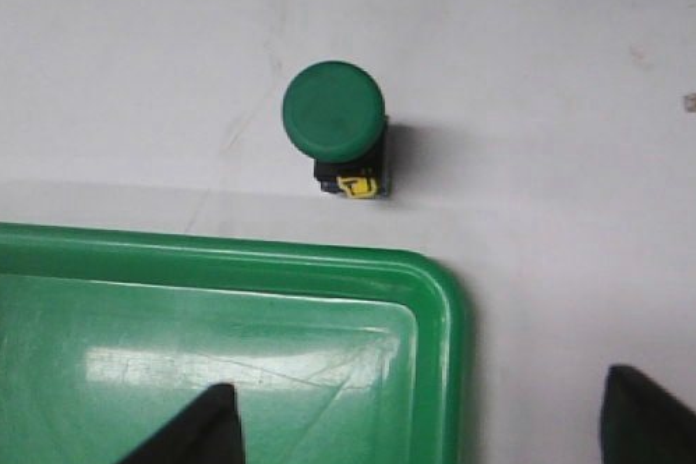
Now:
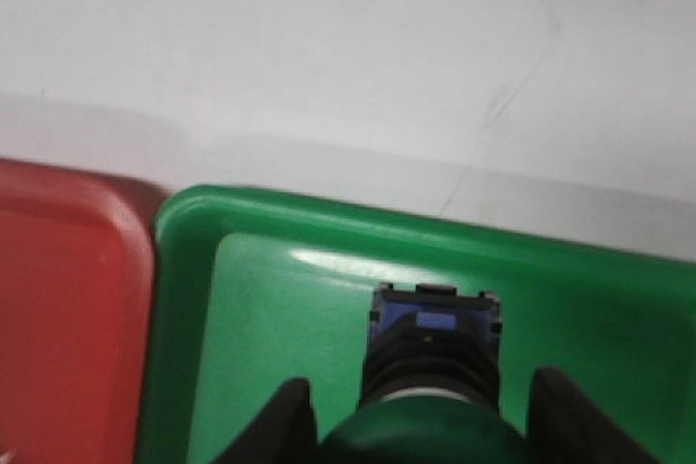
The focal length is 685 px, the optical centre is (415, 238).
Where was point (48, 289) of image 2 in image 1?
out of view
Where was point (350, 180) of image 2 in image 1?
[100, 212]
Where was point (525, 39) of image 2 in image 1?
[252, 81]
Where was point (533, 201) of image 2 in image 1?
[266, 215]
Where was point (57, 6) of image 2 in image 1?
out of view
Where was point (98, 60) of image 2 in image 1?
out of view
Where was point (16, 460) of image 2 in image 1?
out of view
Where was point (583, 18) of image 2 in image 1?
[299, 62]
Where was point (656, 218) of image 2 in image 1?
[373, 219]
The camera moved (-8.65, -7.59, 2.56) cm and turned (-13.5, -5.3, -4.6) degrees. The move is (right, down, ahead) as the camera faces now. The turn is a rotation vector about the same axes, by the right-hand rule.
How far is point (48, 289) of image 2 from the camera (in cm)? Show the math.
In image 1: out of view, so can't triangulate
Estimated depth ≈ 32.4 cm
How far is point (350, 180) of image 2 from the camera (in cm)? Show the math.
In image 1: (100, 212)
Lens distortion: small
Without the rotation = (100, 212) rotated by (13.5, 5.3, 4.6) degrees = (172, 27)
Disparity in x = 172 − 350 = -178 px
Pixels from centre = 172 − 415 = -243 px
Depth = (focal length × move right − pixels from centre × move ahead) / disparity = (685 × (-8.65) − (-243) × 2.56) / (-178) = (-5925.25 − (-622.08)) / (-178) = -5303.17 / (-178) = 29.8 cm
